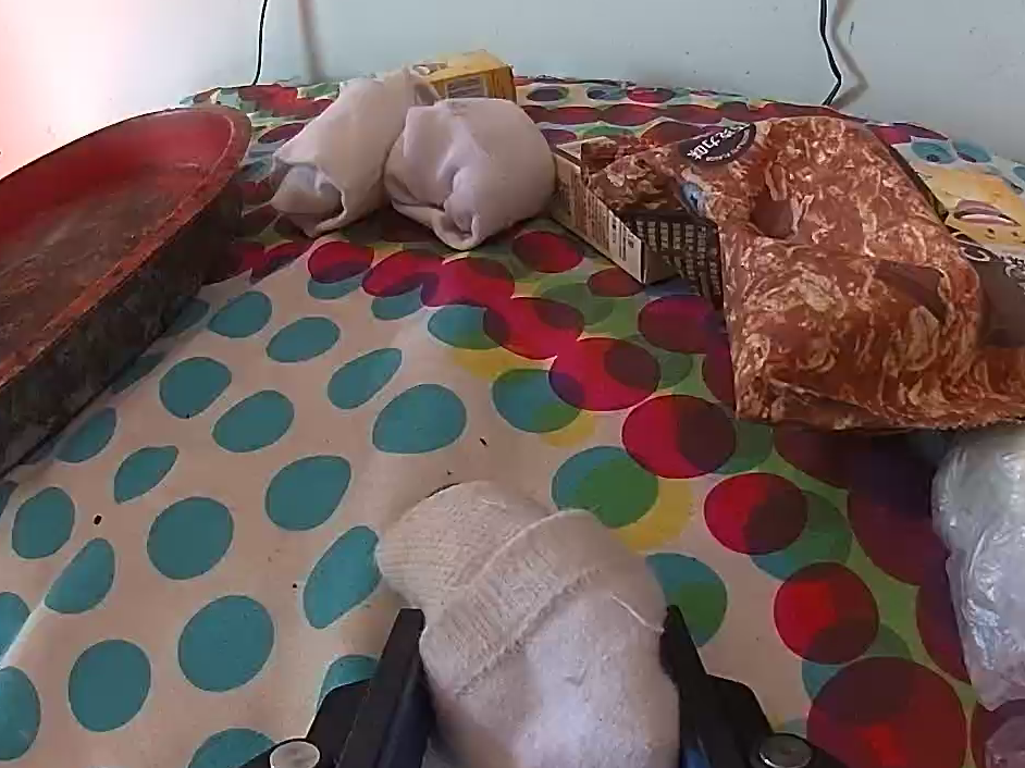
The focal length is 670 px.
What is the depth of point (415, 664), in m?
0.097
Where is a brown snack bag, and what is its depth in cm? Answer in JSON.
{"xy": [864, 318], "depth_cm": 10.4}
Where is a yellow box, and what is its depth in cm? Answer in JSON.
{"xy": [459, 77], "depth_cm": 30.0}
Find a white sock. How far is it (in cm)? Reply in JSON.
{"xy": [555, 701], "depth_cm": 8.9}
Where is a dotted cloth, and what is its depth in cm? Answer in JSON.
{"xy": [145, 607], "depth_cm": 14.1}
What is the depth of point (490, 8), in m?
0.354
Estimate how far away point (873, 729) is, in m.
0.110
